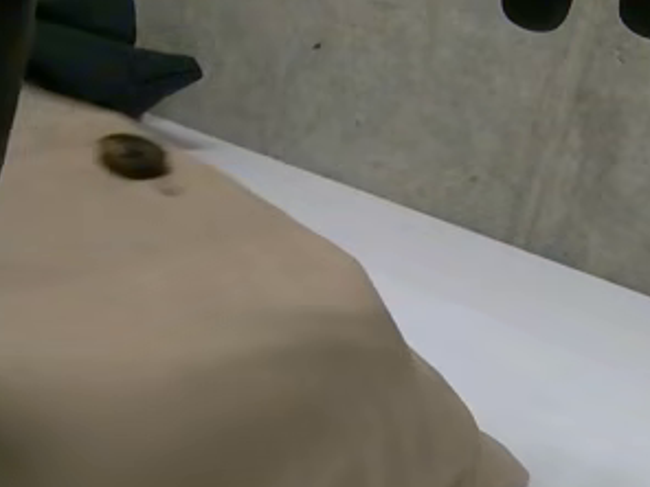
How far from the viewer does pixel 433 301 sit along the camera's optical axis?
1.619ft

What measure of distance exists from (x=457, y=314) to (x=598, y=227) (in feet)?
0.583

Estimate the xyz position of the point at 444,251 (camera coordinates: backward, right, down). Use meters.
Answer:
(-0.591, 0.082, 0.006)

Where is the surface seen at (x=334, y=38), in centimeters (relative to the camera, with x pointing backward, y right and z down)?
(-70.4, 0.9, -16.1)

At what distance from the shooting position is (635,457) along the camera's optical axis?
0.355m

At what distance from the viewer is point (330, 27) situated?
70.6 cm

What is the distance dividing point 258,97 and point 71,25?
0.524 feet

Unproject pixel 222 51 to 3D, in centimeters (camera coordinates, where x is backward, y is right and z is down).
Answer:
(-76.9, -8.6, -16.3)

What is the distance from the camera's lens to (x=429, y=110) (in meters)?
0.667

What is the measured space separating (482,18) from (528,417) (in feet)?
1.162

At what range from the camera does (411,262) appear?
0.554 m

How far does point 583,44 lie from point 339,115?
204 mm

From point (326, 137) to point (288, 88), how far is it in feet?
0.172

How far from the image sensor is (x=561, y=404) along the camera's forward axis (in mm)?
392

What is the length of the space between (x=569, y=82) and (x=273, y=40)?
256mm

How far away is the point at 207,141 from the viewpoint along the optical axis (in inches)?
30.04

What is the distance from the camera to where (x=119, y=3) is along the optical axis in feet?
2.337

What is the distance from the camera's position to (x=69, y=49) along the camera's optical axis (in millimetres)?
633
